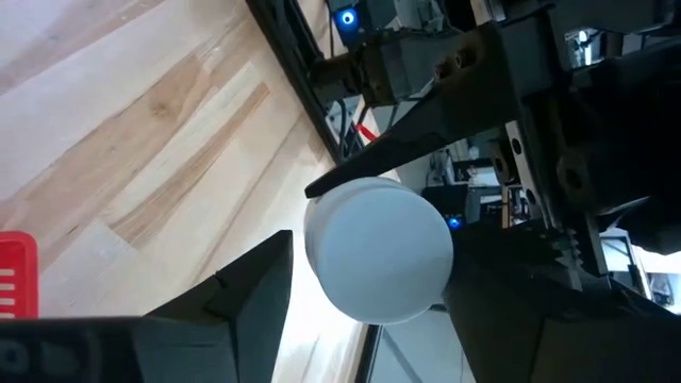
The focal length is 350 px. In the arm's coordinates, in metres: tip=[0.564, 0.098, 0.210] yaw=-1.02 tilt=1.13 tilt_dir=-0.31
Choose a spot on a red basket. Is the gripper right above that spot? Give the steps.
Red basket: pixel (17, 243)
Where the gripper would land: (66, 265)
Offset right in the picture ≈ -0.042 m
Offset up in the picture ≈ 0.006 m
Picture right, in the arm's axes = (cos(yaw), sin(yaw)) = (cos(-1.02), sin(-1.02)) = (0.523, -0.852)
Picture up, in the arm's axes = (-sin(yaw), cos(yaw)) = (0.852, 0.523)
Move = offset right × picture right + offset up × picture up = -0.042 × (0.523, -0.852) + 0.006 × (0.852, 0.523) = (-0.017, 0.039) m
Goal = tip + move = (0.564, 0.098) + (-0.017, 0.039) = (0.547, 0.137) m
Length of the move = √((-0.017)² + 0.039²) = 0.043 m
Lined up (within 0.02 m)? 0.043 ≥ 0.02, so no
